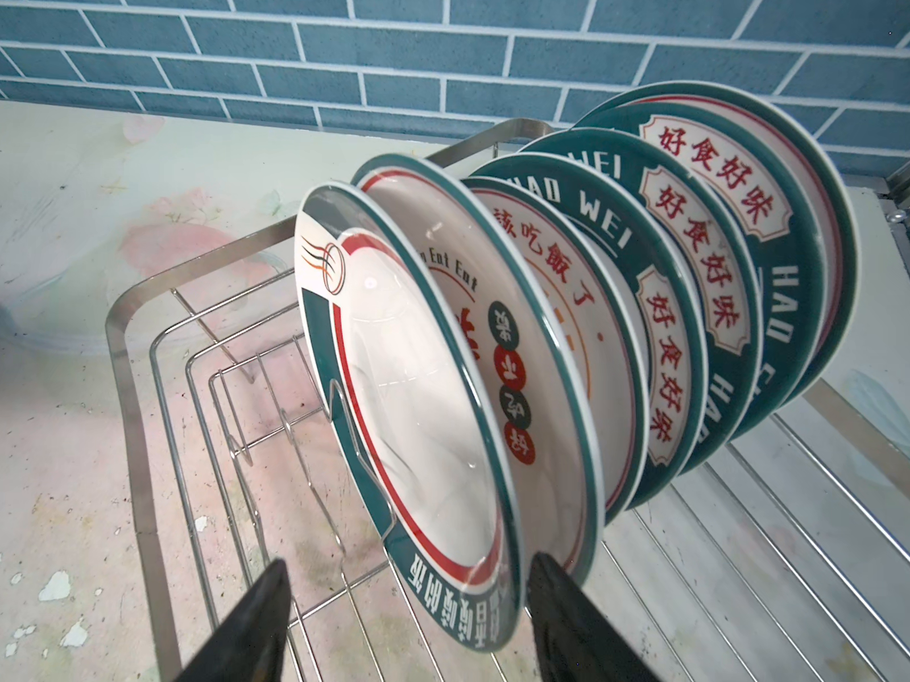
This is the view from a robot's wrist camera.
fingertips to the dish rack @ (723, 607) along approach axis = 9cm
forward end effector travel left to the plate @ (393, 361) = 10cm
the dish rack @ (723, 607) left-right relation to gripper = right
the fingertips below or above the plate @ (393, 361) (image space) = below
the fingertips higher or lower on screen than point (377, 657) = higher
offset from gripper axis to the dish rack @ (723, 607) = right 20cm; down 16cm
